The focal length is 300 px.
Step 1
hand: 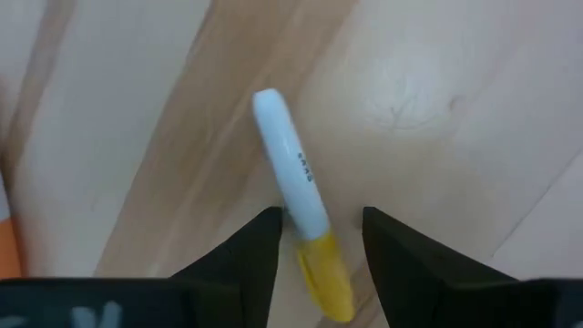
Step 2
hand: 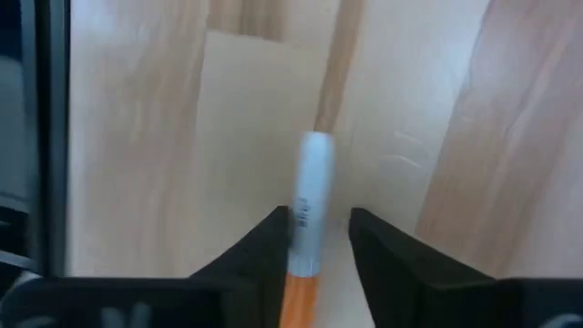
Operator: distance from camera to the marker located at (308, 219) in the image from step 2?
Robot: Roughly 9.7 centimeters from the viewpoint.
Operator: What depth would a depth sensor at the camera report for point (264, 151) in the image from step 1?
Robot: 9.6 centimeters.
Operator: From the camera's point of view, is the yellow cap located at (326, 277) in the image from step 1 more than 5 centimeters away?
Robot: Yes
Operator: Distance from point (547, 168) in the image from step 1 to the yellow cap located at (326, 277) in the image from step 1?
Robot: Straight line: 8.4 centimeters.
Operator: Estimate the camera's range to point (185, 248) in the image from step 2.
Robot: 11.0 centimeters or so.
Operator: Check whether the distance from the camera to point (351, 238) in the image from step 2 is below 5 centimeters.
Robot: No
